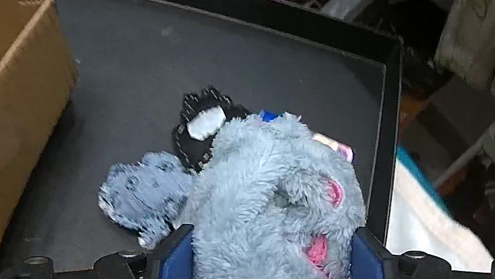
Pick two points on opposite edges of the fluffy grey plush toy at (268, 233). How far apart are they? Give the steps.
Real size ≈ 4.9 cm
Opposite edges: (193, 235), (352, 232)
Apparent size = √((352 - 193)² + (235 - 232)²) = 159 px
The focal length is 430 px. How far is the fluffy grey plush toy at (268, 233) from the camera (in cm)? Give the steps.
Depth = focal length · real size / apparent size = 430 · 4.9 / 159 = 13.3 cm
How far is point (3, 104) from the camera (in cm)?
19.7
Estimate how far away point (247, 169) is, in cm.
13.5
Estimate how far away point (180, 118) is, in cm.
30.4
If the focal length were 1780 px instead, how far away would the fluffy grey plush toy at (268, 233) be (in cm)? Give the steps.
Depth = focal length · real size / apparent size = 1780 · 4.9 / 159 = 54.9 cm
